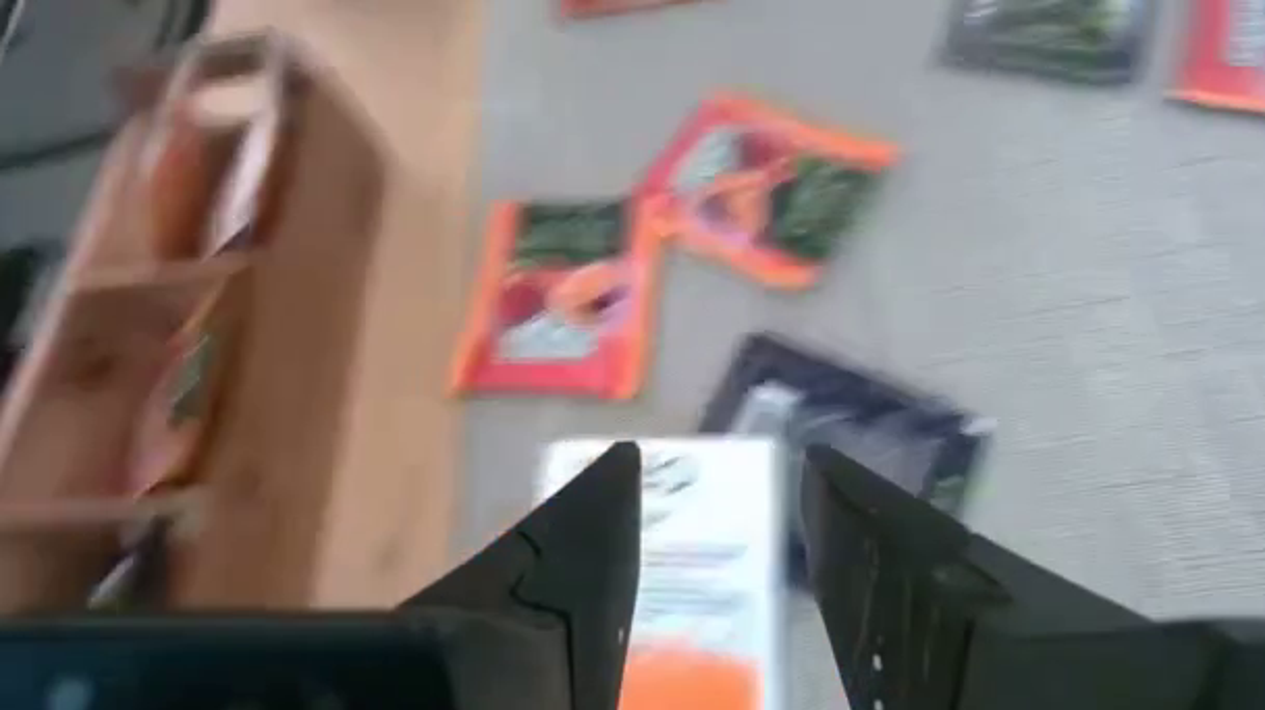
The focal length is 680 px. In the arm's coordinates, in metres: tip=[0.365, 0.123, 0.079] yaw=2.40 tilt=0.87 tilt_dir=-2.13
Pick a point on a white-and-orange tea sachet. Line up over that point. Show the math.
White-and-orange tea sachet: pixel (696, 571)
Where the gripper would land: (758, 563)
Error right in the picture ≈ -0.015 m
Error up in the picture ≈ -0.001 m
Picture right, in the arm's axes = (cos(yaw), sin(yaw)) = (cos(2.40), sin(2.40)) = (-0.737, 0.675)
Picture up, in the arm's axes = (-sin(yaw), cos(yaw)) = (-0.675, -0.737)
Move = error right * picture right + error up * picture up = -0.015 * (-0.737, 0.675) + (-0.001) * (-0.675, -0.737) = (0.012, -0.009) m
Goal = tip + move = (0.365, 0.123) + (0.012, -0.009) = (0.377, 0.114) m
Distance to move = sqrt(0.012^2 + (-0.009)^2) = 0.015 m
Lined up already (within 0.02 m)? 0.015 < 0.02, so yes
